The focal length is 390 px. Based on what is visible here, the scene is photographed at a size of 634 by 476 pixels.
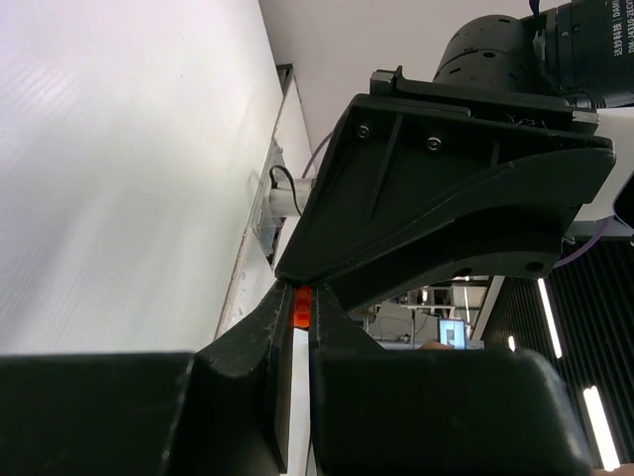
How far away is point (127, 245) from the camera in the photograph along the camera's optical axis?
0.323 metres

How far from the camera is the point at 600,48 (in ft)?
0.589

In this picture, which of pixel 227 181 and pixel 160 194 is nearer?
pixel 160 194

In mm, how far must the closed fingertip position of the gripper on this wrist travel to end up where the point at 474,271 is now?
84

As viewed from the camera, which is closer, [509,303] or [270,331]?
[270,331]

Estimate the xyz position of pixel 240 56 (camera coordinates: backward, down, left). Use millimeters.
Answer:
(-558, -264, 117)

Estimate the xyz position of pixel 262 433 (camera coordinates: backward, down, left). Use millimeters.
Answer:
(-63, 32, 10)

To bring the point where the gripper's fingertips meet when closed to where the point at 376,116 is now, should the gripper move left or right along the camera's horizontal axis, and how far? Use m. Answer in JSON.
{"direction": "right", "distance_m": 0.030}

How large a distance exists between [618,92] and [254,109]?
1.690ft

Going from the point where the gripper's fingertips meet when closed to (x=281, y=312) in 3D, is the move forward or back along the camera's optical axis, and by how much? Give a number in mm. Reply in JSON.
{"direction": "back", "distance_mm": 43}

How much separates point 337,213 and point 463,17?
71.4 centimetres

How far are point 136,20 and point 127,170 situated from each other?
133mm

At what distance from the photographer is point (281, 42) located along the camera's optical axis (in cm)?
76.0

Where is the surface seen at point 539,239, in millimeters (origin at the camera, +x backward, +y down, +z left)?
(-173, 0, -98)

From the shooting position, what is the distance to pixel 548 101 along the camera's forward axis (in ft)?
0.492

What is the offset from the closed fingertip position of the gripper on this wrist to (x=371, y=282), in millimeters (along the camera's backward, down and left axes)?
(-16, 0, -28)

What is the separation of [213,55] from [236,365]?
0.492 metres

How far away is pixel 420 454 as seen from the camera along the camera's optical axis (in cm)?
2.9

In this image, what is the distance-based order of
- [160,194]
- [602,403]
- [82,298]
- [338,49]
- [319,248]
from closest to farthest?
1. [319,248]
2. [82,298]
3. [160,194]
4. [338,49]
5. [602,403]

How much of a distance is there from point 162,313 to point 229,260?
15.6 centimetres

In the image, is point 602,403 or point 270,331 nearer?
point 270,331

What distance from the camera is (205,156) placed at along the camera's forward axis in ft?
1.504

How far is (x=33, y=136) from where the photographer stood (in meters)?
0.239

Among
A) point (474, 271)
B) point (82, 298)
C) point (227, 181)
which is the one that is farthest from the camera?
point (227, 181)

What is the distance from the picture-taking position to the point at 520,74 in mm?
191

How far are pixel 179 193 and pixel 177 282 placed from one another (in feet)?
0.299

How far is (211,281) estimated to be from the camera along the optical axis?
47.0 cm
